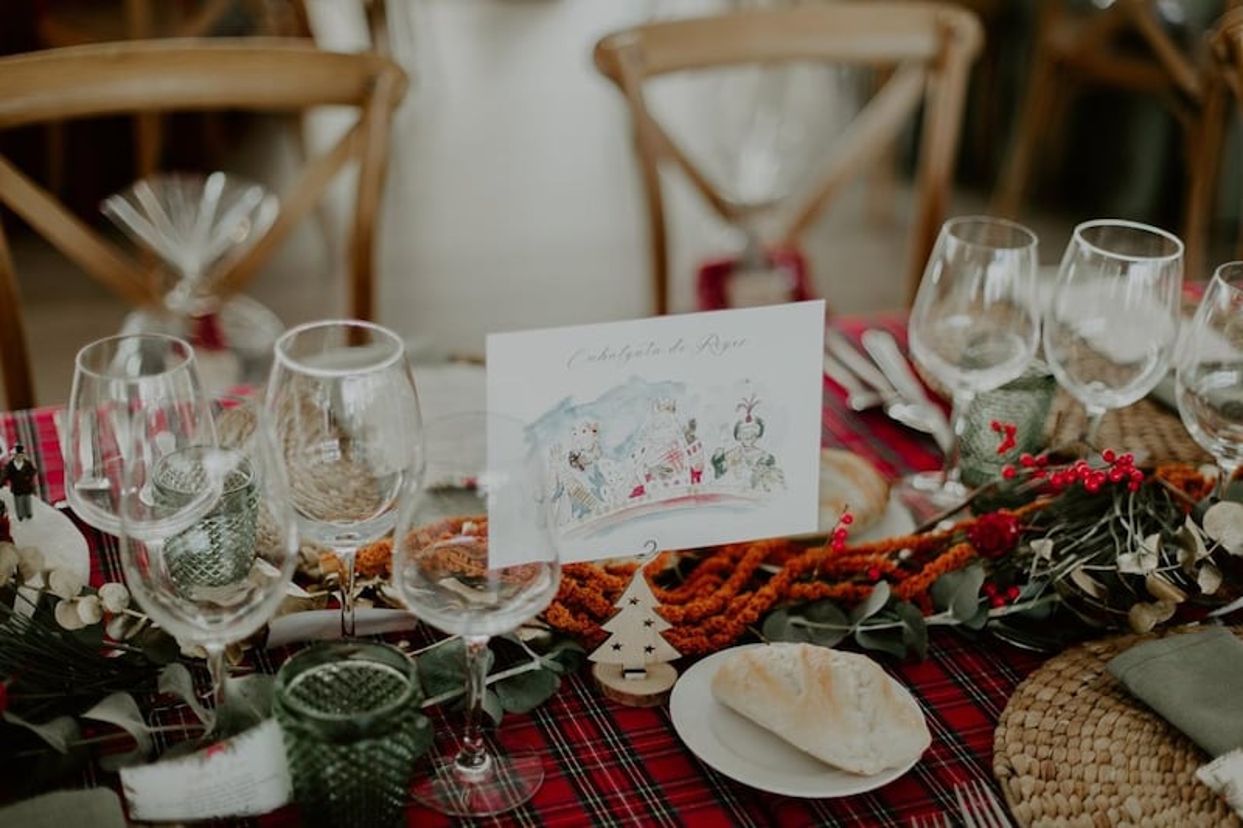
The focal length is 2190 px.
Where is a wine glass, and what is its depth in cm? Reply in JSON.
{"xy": [476, 584], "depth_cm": 113.4}
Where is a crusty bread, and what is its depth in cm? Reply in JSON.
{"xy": [825, 704], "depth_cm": 112.3}
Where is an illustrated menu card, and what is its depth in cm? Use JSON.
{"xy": [667, 429], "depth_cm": 121.8}
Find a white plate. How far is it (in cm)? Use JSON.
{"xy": [754, 741], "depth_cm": 113.8}
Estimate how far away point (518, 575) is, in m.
1.124
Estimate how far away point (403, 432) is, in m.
1.165
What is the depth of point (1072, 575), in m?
1.248
